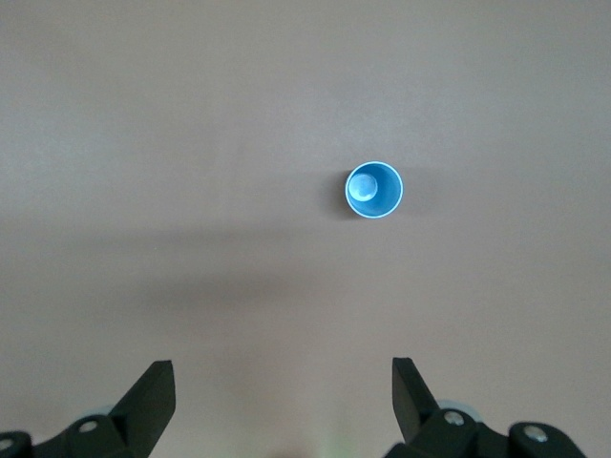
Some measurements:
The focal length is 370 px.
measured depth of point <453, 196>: 61.6cm
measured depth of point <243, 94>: 59.3cm
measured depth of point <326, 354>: 66.8cm
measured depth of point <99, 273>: 64.6cm
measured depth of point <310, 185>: 61.7cm
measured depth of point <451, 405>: 67.2cm
